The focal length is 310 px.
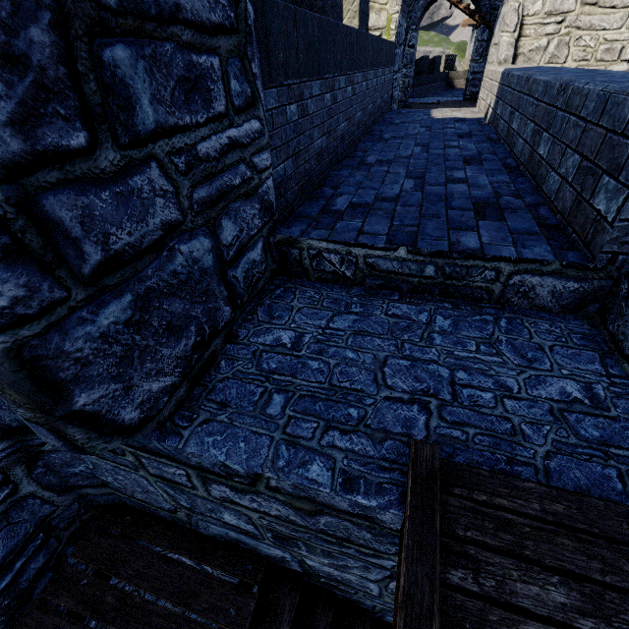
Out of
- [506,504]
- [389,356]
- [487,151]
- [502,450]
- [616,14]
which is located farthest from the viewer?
[616,14]

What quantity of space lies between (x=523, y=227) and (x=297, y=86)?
2.57 m

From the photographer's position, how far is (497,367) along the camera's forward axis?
2.23m

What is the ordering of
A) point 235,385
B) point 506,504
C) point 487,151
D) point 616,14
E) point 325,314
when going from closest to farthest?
point 506,504, point 235,385, point 325,314, point 487,151, point 616,14

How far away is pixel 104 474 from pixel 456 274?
3.57 meters

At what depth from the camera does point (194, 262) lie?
197 cm

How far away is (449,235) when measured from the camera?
2902 millimetres

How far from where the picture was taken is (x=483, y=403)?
2.00 meters

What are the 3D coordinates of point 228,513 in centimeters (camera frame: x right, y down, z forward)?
(-66, 152, 240)

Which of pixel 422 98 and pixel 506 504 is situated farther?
pixel 422 98

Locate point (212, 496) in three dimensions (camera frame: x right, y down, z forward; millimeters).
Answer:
(-731, 1310, 2260)

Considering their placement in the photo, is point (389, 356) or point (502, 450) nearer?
point (502, 450)

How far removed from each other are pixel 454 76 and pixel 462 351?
29.0 m

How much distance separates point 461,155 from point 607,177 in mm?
3225

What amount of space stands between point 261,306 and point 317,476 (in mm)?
1621

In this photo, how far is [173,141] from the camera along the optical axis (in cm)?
166

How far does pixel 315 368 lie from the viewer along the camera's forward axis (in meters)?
2.30

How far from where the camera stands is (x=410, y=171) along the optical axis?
4.62m

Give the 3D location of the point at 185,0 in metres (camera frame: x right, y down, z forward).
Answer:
(-0.65, -1.59, 1.59)

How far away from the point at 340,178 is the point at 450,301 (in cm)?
260

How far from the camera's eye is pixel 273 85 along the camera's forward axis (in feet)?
8.76

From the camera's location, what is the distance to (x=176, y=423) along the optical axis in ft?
6.57

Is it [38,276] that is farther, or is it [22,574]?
[22,574]
